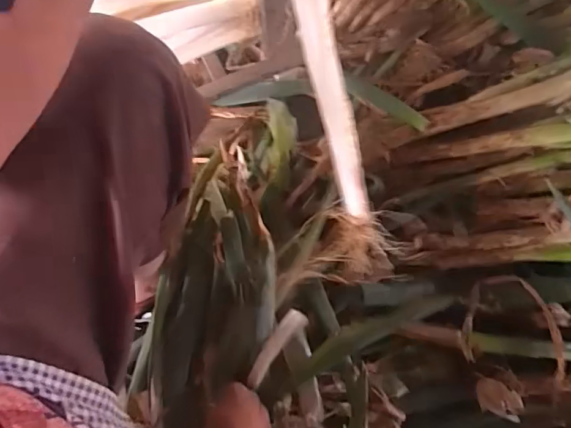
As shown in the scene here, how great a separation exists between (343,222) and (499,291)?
0.451 meters

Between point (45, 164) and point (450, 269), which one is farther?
point (450, 269)

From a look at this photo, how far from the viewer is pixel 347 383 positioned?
0.618 meters

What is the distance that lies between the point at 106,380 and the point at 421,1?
0.702 metres

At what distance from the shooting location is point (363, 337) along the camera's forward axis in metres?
0.596

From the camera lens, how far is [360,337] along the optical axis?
0.596 metres

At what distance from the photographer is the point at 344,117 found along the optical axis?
1.049ft

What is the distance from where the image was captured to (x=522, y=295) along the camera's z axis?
27.97 inches

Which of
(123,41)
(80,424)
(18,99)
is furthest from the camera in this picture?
(80,424)

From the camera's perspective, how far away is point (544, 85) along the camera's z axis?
643mm

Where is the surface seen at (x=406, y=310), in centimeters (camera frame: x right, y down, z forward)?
(17.1, 13.7, 64.1)

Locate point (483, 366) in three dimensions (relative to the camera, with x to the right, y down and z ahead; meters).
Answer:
(0.299, 0.230, 0.682)

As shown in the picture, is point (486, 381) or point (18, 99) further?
point (486, 381)

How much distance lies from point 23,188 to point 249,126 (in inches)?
18.87

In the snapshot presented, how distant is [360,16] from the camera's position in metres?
0.764

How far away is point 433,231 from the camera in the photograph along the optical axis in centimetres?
65.7

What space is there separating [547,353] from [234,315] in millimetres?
477

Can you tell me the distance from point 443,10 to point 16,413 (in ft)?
2.500

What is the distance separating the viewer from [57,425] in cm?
33.5

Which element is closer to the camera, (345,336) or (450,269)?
(345,336)

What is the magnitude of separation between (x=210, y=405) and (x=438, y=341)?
35.1 cm

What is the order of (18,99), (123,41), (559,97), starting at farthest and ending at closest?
(559,97), (123,41), (18,99)

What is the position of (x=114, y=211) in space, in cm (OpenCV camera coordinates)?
(-14.0, -0.2, 36.9)
